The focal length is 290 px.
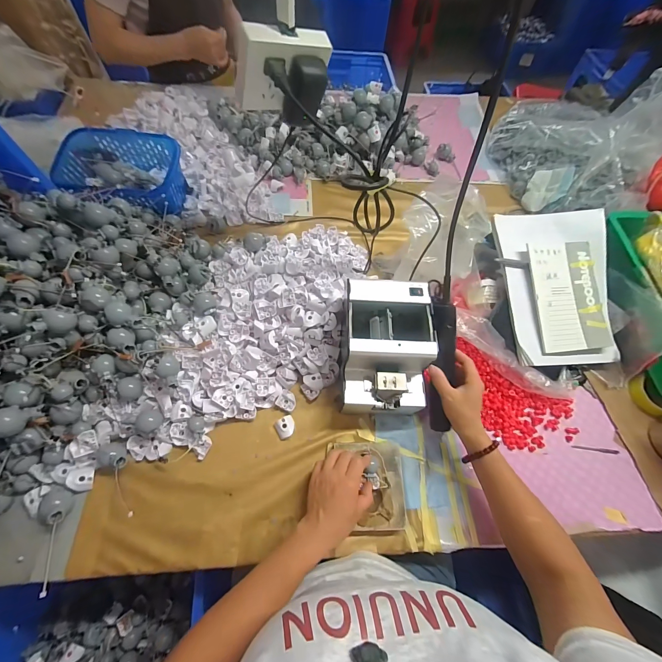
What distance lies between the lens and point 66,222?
48.1 centimetres

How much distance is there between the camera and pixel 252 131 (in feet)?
2.494

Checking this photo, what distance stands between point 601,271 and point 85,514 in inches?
39.78

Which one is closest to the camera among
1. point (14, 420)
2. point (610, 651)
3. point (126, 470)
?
point (610, 651)

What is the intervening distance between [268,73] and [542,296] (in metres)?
0.580

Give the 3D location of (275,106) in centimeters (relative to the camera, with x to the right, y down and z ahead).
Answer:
(-8.4, -33.6, 44.3)

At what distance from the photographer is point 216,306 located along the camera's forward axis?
1.692ft

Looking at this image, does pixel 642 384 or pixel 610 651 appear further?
pixel 642 384

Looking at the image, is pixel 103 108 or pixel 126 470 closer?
pixel 126 470

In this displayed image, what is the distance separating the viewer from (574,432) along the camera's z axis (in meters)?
0.544

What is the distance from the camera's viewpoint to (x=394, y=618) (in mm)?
256

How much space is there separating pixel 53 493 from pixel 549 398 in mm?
829

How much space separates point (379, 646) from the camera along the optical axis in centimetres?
23.6

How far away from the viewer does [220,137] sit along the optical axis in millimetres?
764

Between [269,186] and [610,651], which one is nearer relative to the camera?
[610,651]

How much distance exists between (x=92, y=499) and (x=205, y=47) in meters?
1.152

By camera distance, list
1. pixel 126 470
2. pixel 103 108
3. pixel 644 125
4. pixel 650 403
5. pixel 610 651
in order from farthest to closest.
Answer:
pixel 103 108, pixel 644 125, pixel 650 403, pixel 126 470, pixel 610 651

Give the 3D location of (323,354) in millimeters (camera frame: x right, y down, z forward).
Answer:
(-14, 39, 502)

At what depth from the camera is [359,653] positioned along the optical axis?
22.7 centimetres

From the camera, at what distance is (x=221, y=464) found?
18.19 inches

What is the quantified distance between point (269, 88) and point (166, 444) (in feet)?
1.822

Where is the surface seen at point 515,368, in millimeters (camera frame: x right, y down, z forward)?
(320, 65, 519)

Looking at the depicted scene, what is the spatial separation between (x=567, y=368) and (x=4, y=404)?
3.026ft
